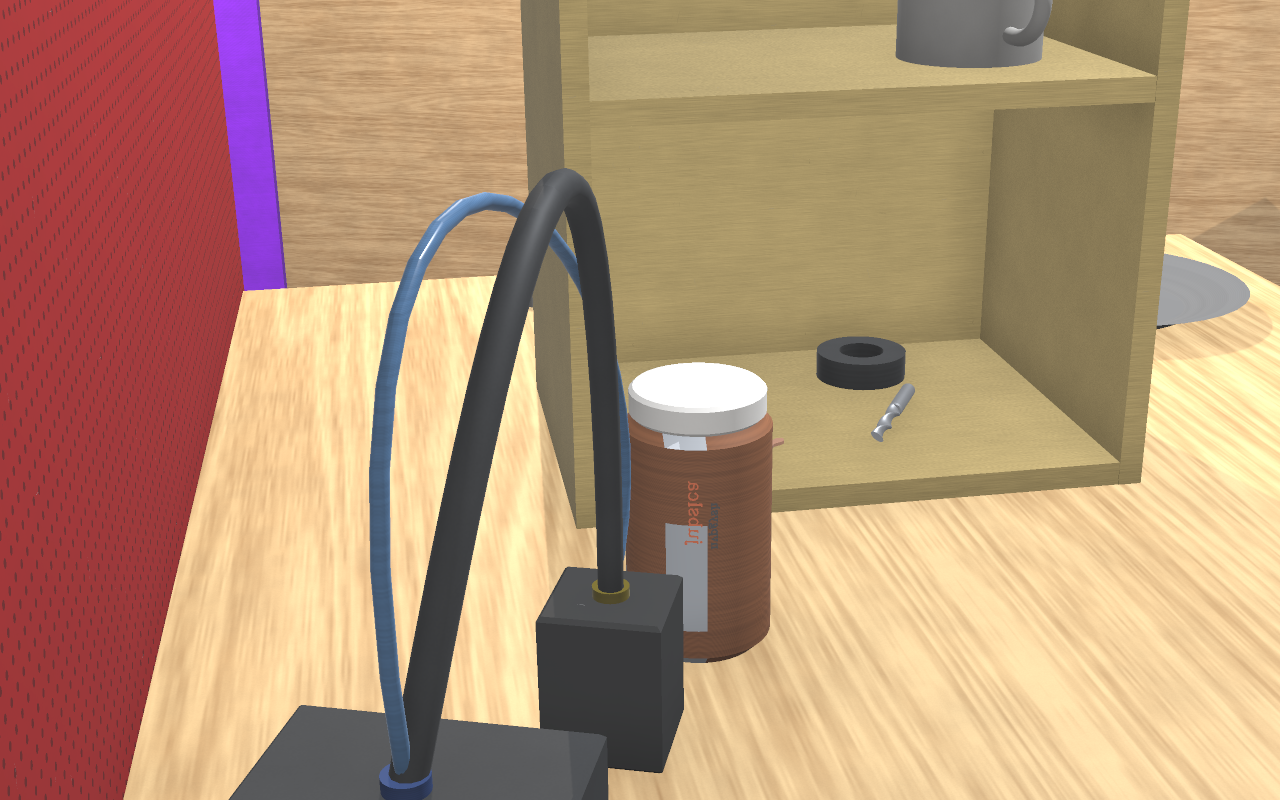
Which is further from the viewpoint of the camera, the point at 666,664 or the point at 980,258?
the point at 980,258

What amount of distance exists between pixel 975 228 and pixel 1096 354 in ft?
0.677

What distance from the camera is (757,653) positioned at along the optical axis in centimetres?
82.2

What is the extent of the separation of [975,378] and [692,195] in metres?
0.243

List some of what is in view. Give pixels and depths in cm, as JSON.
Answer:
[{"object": "jar", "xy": [704, 499], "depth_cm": 77.5}]

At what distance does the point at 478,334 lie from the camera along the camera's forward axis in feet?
4.319

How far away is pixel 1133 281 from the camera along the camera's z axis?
97.1cm

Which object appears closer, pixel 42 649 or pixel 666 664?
pixel 42 649

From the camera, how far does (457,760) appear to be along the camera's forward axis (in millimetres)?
473

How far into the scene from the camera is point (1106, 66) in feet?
3.141

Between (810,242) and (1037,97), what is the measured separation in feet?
0.975

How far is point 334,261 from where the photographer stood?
369.4cm

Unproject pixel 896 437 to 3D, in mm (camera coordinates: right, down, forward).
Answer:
(168, 25, 1053)

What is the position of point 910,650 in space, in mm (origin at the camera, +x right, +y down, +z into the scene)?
(138, 128, 822)

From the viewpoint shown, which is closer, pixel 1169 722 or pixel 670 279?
pixel 1169 722

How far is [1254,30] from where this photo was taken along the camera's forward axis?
3.165m

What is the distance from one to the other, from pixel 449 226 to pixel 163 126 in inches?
24.13

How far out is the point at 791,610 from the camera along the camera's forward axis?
0.864 m
